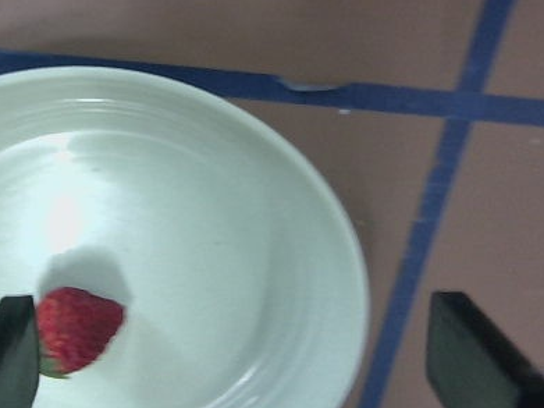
Picture-wise, does getting the strawberry at (x=78, y=320) to the plate at (x=121, y=184) require moving it down or up?
up
Which sideways direction is away from the strawberry at (x=78, y=320) for the gripper, left or right?
right
To place the plate at (x=121, y=184) at the horizontal centre of the image, should we move it left or right?
right
Does pushing the gripper 4cm ahead make its fingertips undershoot the strawberry at (x=78, y=320)? Return a boolean.
true
